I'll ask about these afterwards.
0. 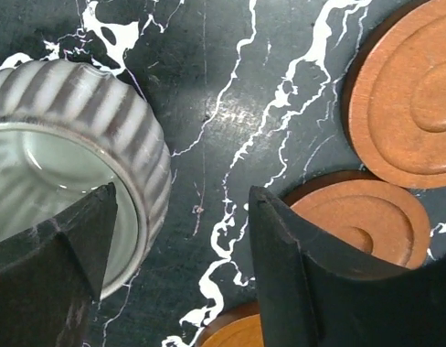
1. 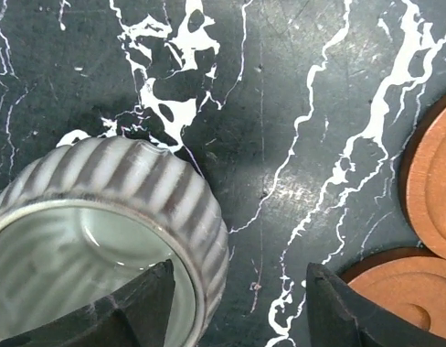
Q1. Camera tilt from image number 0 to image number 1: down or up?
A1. up

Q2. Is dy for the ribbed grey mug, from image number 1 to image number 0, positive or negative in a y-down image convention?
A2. negative

